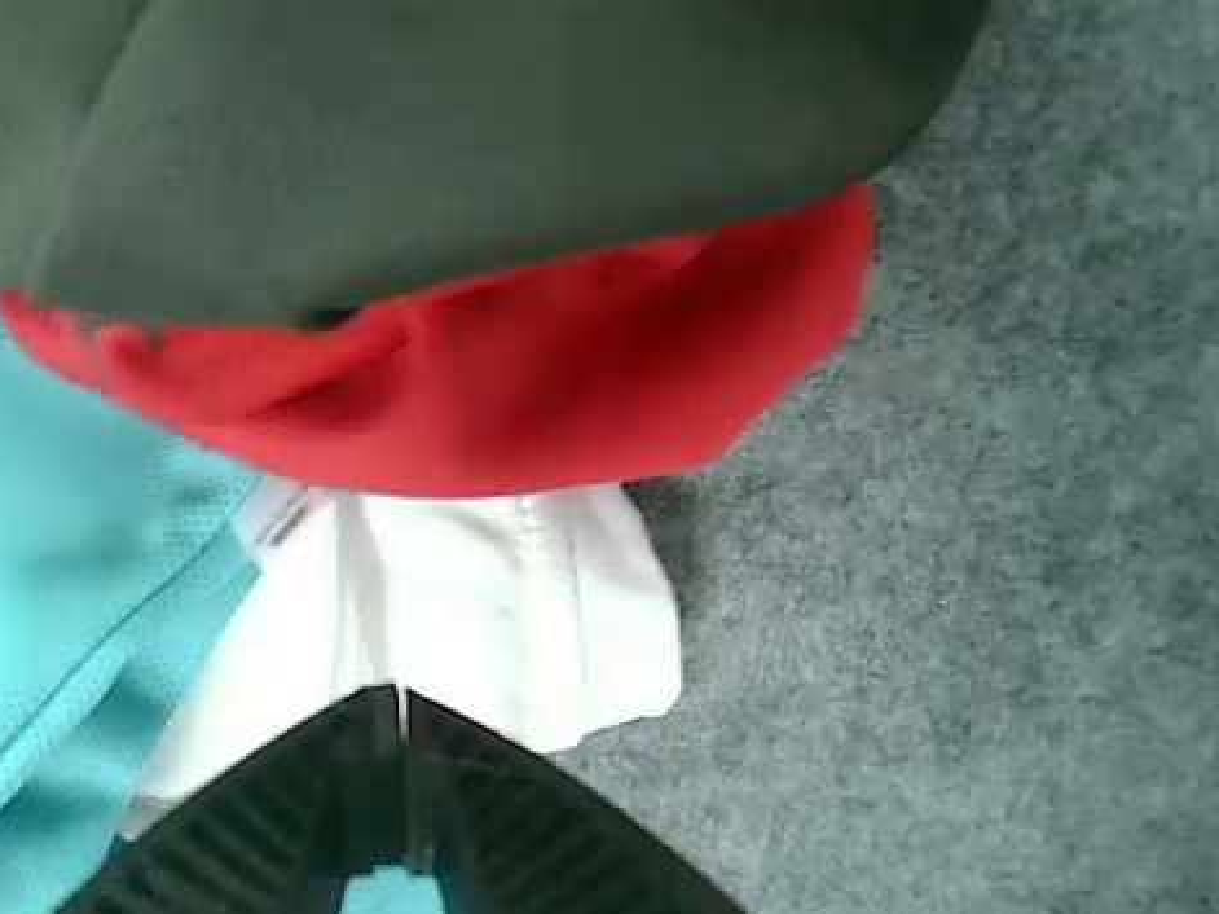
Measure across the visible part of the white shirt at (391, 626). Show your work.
True size ≈ 7.7 cm
Edge pixels: (215, 651), (669, 589)
Apparent size = √((669 - 215)² + (651 - 589)²) = 458 px
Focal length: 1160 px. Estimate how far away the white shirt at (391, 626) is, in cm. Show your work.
Distance = focal length · true size / apparent size = 1160 · 7.7 / 458 = 19.5 cm
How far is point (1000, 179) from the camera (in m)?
0.21
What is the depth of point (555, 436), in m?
0.16
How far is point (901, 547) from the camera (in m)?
0.23
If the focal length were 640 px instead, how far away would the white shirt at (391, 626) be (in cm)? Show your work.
Distance = focal length · true size / apparent size = 640 · 7.7 / 458 = 10.8 cm
